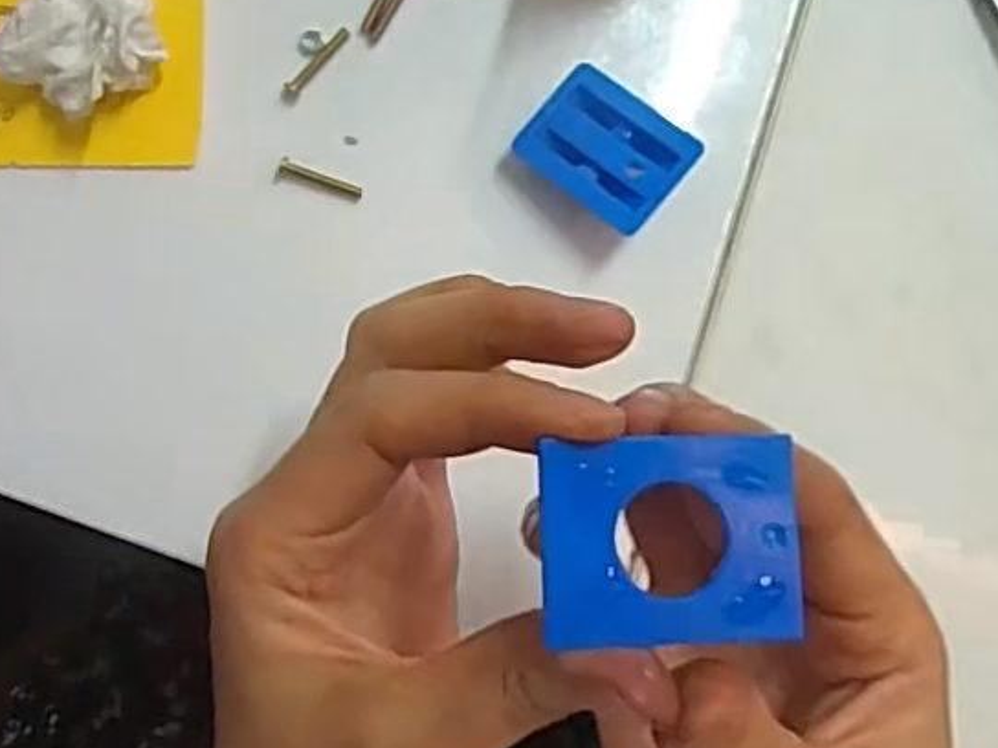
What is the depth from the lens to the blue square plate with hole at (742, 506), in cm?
16.3
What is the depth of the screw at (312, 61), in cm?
31.8
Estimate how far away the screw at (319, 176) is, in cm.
31.4
